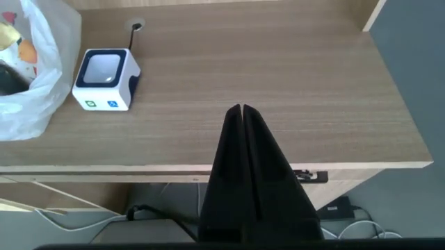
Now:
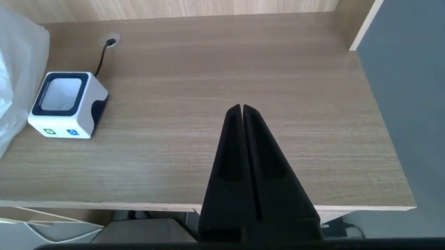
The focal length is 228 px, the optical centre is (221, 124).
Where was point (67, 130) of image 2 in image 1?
[108, 102]
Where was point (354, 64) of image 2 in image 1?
[366, 43]
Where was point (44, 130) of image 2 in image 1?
[86, 102]
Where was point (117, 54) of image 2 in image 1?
[143, 37]
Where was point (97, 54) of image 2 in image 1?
[126, 37]
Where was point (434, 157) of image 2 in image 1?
[436, 143]
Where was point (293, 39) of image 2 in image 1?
[308, 22]
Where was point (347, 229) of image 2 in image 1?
[354, 211]
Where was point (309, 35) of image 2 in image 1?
[322, 18]
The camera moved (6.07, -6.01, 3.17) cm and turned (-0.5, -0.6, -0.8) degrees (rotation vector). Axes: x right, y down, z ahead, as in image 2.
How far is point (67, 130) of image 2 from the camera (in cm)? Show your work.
Match in image 1: (108, 102)
Lens distortion: small
Without the rotation = (108, 102) rotated by (0.5, 0.6, 0.8) degrees = (111, 99)
Disparity in x = 111 - 67 = 44 px
Pixels from centre = 111 - 221 = -110 px
Depth = (focal length × move right - pixels from centre × move ahead) / disparity = (228 × 6.07 - (-110) × 3.17) / 44 = (1383.96 - (-348.7)) / 44 = 1732.66 / 44 = 39.4 cm
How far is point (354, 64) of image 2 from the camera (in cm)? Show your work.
Match in image 1: (366, 43)
Lens distortion: small
Without the rotation = (366, 43) rotated by (0.5, 0.6, 0.8) degrees = (371, 42)
Disparity in y = 42 - 64 = -22 px
Pixels from centre = 42 - 124 = -82 px
Depth = (focal length × move down - pixels from centre × move ahead) / disparity = (228 × (-6.01) - (-82) × 3.17) / (-22) = (-1370.28 - (-259.94)) / (-22) = -1110.34 / (-22) = 50.5 cm
